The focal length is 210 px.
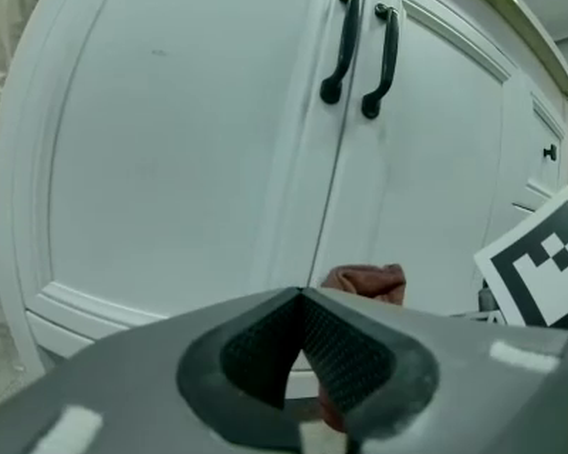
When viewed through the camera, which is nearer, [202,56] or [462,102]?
[202,56]

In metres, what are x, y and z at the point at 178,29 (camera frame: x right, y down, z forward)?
(-0.090, -0.154, 0.117)

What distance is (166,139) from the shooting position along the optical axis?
0.459 feet

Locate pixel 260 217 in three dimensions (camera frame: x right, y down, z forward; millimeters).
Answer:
(-18, -7, 165)

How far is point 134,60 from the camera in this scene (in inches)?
4.64

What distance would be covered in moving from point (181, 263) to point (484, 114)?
0.37 m

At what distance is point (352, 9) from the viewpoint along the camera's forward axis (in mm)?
110

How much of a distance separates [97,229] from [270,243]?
0.14 metres

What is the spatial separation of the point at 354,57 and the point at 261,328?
206mm

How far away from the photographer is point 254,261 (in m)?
0.17

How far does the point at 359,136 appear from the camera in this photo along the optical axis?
16.0cm

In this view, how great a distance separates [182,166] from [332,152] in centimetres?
11.7

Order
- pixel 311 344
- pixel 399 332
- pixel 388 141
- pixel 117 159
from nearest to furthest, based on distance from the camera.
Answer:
pixel 399 332 → pixel 311 344 → pixel 117 159 → pixel 388 141

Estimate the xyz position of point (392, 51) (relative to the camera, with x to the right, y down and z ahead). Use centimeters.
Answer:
(8.7, -13.6, 12.1)

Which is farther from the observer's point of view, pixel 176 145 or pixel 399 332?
pixel 176 145

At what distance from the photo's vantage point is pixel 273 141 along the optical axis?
0.15 meters

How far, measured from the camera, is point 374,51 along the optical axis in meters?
0.14

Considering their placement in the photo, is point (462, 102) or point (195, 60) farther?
point (462, 102)

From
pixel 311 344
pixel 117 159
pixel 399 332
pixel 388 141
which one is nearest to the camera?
pixel 399 332

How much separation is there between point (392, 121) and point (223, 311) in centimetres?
19.2

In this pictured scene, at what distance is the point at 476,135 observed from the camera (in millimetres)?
184

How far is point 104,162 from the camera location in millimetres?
135

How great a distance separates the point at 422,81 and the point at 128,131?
272mm
